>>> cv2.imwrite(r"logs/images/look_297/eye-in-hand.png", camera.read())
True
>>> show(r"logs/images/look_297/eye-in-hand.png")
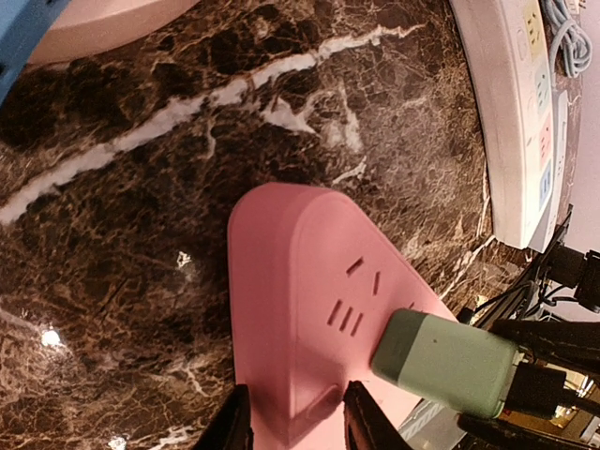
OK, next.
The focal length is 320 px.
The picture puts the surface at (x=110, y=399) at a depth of 0.09 m.
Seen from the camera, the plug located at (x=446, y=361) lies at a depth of 0.08 m.
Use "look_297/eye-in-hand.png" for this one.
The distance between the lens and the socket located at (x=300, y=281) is 0.08 m.
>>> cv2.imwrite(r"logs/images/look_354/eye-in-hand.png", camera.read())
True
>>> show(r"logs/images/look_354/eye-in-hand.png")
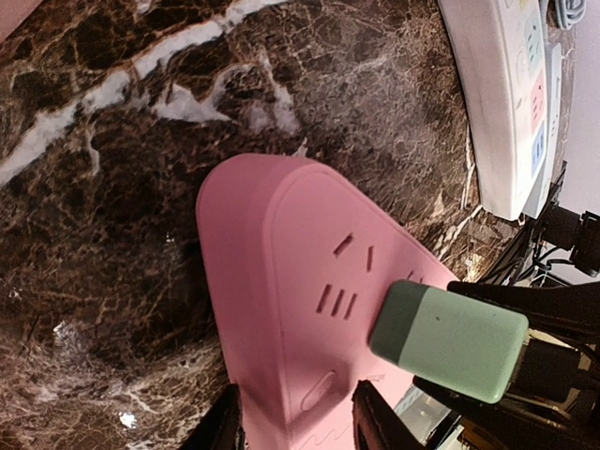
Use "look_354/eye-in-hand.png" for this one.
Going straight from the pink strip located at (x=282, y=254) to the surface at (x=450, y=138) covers 0.13 m.
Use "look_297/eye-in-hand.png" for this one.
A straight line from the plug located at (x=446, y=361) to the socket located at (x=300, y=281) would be 0.05 m long.
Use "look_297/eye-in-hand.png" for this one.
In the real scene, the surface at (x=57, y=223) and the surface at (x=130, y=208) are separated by 0.02 m, point to point.
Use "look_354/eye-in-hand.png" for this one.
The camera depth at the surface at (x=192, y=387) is 0.11 m.
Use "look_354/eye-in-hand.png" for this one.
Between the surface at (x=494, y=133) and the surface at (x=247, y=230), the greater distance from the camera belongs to the surface at (x=494, y=133).
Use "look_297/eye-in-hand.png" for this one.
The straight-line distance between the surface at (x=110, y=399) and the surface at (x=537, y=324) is 0.14 m.
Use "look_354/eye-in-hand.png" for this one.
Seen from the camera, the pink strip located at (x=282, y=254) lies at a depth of 0.06 m.
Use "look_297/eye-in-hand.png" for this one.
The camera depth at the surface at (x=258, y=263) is 0.08 m.
